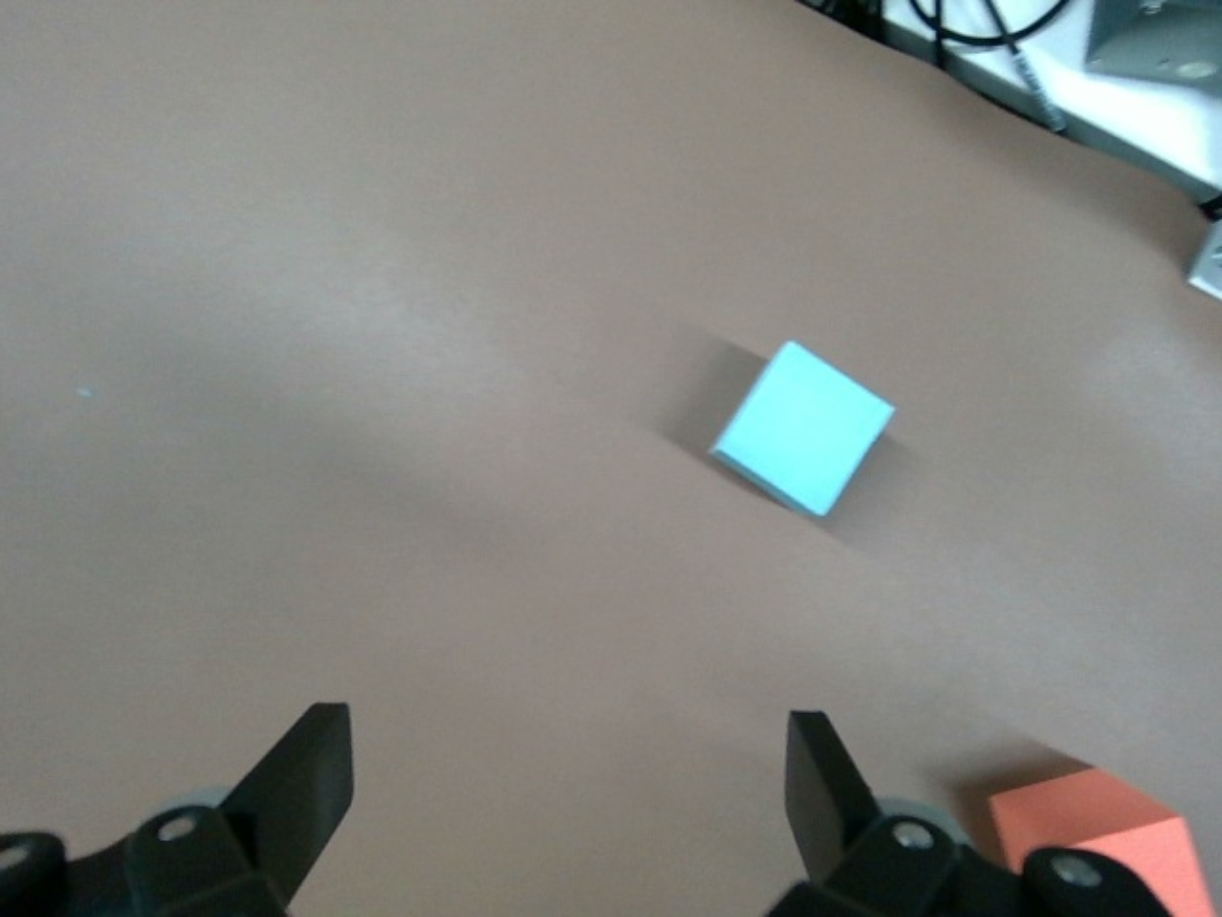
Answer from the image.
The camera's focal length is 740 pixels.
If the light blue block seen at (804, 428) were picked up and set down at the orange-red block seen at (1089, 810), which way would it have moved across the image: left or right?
Right

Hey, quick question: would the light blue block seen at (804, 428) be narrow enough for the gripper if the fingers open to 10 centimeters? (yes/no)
Yes

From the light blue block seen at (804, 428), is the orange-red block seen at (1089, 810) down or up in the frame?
Down

